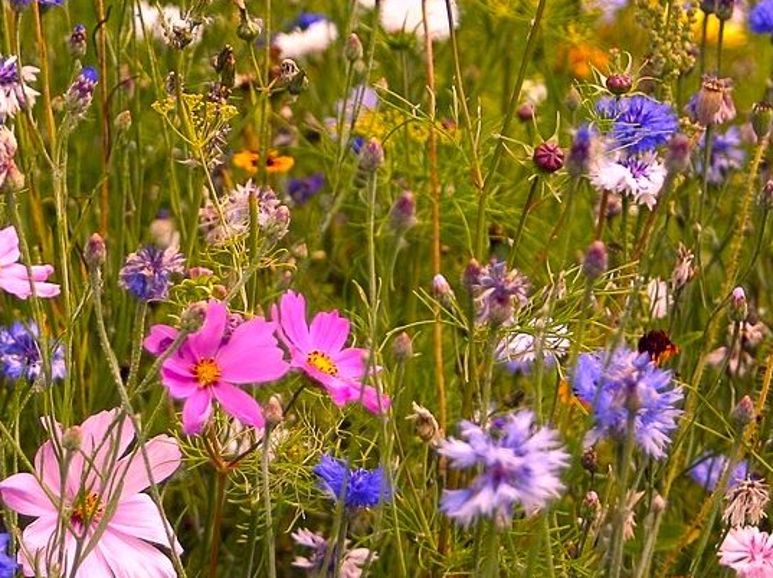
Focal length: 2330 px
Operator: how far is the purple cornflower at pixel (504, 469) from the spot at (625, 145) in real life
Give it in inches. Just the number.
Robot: 10.3
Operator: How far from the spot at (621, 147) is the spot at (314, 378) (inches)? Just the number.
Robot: 6.4
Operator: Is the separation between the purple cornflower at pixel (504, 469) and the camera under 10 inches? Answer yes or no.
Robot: No.
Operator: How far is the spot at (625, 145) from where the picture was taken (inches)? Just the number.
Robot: 37.5
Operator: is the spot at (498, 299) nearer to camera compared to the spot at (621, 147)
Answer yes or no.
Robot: Yes.
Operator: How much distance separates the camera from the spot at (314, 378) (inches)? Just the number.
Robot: 35.8
